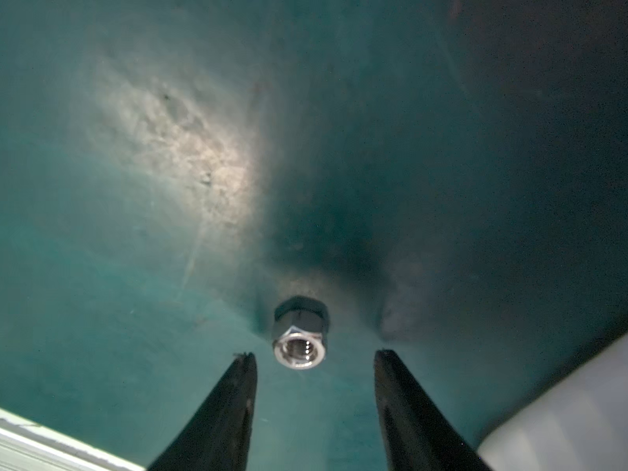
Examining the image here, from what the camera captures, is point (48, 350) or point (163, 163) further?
point (48, 350)

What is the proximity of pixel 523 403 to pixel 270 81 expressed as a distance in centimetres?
15.7

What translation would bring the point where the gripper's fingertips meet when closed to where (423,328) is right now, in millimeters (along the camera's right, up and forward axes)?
(43, 16, 4)

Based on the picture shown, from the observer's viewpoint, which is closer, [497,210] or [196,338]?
[497,210]

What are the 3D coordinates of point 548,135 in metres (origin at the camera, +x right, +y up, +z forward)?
(0.060, 0.024, 0.068)

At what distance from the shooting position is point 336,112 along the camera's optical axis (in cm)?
6.6

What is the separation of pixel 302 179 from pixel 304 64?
0.03 m

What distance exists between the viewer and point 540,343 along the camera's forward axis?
104mm

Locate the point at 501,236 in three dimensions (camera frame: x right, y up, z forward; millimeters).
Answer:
(57, 0, 82)

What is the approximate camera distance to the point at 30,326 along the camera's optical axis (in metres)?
0.10

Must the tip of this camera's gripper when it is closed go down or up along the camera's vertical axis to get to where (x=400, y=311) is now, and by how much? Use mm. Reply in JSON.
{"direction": "up", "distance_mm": 23}

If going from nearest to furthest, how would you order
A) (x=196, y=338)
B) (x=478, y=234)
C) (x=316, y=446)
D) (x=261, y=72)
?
(x=261, y=72) → (x=478, y=234) → (x=196, y=338) → (x=316, y=446)

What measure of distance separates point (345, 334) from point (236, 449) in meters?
0.05

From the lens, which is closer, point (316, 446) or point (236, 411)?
point (236, 411)

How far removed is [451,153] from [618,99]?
39 millimetres

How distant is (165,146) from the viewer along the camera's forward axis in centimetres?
7.0

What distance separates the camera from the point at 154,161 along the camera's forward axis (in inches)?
2.82

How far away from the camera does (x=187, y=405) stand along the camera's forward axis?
0.13 m

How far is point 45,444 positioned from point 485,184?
0.24m

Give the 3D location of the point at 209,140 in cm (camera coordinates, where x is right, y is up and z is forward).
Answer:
(-2.8, 2.4, 6.9)

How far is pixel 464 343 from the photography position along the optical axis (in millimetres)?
104

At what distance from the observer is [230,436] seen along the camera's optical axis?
0.06 meters

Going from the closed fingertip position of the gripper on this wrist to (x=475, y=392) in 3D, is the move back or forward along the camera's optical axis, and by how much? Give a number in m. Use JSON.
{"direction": "forward", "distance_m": 0.022}

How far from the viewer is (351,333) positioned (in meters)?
0.10

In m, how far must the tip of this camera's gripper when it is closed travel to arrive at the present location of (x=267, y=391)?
0.04

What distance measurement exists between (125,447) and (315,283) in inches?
6.02

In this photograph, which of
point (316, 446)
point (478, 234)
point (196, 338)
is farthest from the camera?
point (316, 446)
